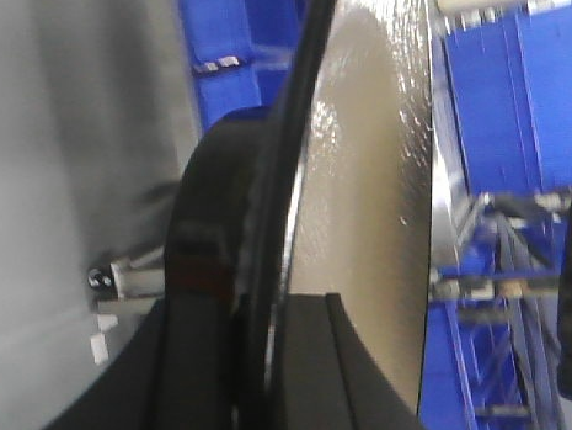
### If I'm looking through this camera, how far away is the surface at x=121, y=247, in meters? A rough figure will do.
1.60 m

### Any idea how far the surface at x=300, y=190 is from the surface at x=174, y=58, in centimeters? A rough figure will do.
120 cm

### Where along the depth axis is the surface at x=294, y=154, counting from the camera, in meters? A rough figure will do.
0.11 m

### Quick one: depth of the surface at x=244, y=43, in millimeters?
1246 mm

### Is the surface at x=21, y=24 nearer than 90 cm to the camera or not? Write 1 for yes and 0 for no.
0

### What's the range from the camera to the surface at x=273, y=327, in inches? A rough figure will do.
4 in

